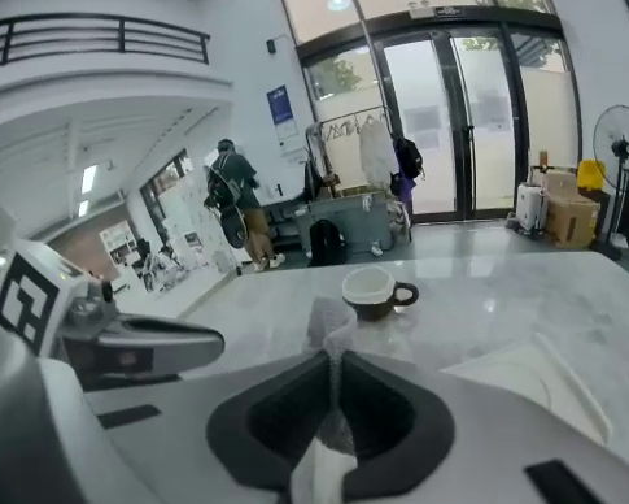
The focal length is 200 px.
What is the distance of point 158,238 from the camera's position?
482.2 centimetres

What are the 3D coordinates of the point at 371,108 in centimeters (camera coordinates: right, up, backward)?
(58.2, 156.1, -178.9)

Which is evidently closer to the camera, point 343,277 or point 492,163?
point 343,277

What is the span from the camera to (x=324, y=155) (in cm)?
229.4

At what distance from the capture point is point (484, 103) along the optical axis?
1.406 m

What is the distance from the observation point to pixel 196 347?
0.142 m

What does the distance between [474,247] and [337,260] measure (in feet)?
4.652

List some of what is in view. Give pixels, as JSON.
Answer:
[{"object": "cloth", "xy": [330, 330]}, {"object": "box", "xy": [541, 376]}, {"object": "cup", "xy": [371, 292]}]

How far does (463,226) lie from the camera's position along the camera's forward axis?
6.635ft

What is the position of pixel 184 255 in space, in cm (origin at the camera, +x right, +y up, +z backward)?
(-294.1, -6.4, -408.3)

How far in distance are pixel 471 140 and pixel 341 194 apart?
68.65 inches

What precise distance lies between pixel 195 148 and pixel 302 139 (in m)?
2.106

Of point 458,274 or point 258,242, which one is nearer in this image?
point 458,274

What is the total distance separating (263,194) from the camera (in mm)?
2805

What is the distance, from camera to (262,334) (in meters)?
0.375

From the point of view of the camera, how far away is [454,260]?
401 millimetres

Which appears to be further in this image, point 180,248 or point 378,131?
point 180,248

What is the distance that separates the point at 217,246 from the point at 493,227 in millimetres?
3981
